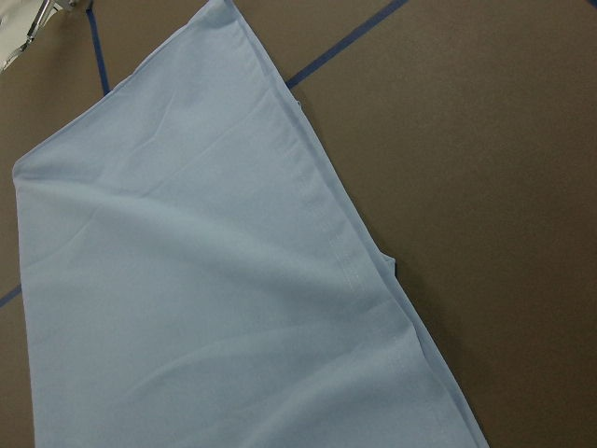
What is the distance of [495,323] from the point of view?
0.245m

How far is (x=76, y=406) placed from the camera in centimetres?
37.2

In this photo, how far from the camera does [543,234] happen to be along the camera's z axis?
0.812 ft

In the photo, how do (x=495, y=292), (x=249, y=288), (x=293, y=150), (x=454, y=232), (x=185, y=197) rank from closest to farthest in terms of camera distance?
(x=495, y=292) → (x=454, y=232) → (x=249, y=288) → (x=293, y=150) → (x=185, y=197)

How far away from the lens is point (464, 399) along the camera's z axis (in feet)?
0.786

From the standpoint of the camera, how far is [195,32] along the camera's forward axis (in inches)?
18.36

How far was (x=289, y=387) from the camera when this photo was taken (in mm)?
288

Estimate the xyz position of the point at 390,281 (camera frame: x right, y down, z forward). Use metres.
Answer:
(0.058, 0.038, 0.278)

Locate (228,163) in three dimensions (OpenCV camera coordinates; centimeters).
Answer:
(-6.3, -5.2, 37.9)

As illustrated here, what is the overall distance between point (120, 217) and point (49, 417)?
0.620 ft

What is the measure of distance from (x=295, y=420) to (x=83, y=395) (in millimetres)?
209

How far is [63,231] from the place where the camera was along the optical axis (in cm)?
45.9

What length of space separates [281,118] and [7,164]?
16.55 inches

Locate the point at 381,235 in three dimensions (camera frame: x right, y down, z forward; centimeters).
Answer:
(5.5, 0.9, 29.4)

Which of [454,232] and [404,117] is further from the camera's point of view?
[404,117]

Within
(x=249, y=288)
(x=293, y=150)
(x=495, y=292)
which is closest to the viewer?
(x=495, y=292)

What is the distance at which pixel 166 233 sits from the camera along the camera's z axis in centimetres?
38.6

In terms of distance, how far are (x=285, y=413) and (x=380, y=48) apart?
28.1 cm

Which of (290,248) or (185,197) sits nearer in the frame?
(290,248)

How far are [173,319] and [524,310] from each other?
0.258m

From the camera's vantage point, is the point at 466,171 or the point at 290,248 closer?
the point at 466,171

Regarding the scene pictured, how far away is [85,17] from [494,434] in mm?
675

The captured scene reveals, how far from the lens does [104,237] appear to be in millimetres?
425
